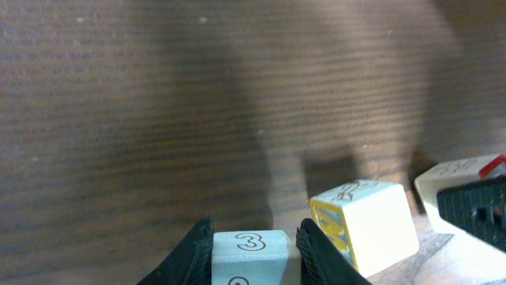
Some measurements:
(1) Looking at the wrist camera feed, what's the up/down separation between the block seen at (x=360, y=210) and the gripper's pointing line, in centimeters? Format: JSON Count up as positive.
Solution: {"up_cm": 0.3}
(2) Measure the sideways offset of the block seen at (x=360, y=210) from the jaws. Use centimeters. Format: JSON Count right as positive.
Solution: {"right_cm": 4.3}
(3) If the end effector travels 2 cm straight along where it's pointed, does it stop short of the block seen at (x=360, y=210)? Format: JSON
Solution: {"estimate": false}
